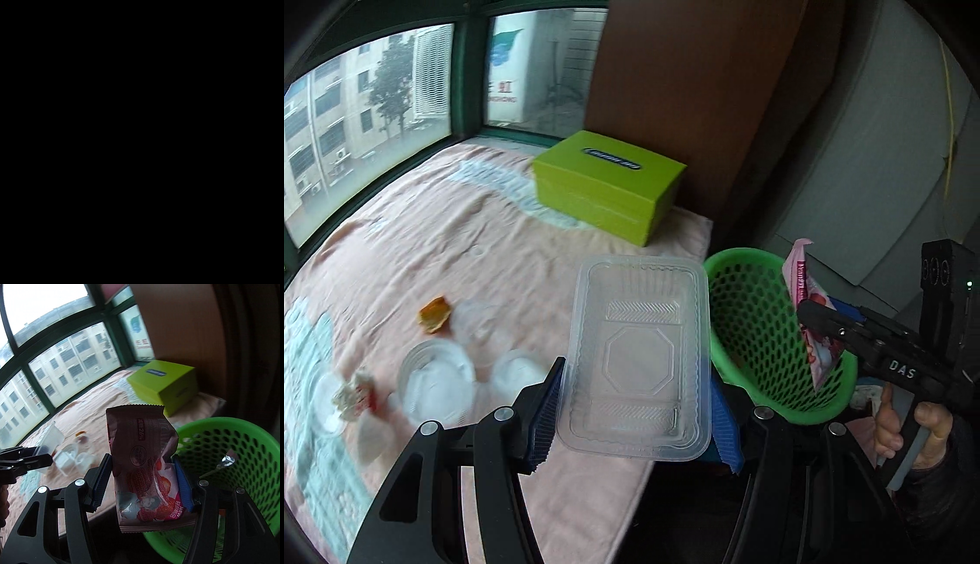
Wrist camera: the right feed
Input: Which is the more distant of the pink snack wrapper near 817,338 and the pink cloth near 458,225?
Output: Seen from the camera, of the pink snack wrapper near 817,338 and the pink cloth near 458,225 the further one is the pink cloth.
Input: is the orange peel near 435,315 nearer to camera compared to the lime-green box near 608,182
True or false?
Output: true
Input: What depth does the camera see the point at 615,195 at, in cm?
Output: In camera coordinates, the point at 615,195 has a depth of 34.5 cm.
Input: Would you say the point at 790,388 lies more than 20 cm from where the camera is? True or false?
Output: true
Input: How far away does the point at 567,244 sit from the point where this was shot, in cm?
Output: The depth of the point at 567,244 is 37.3 cm.
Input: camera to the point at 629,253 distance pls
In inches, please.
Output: Looking through the camera, the point at 629,253 is about 15.1 in away.
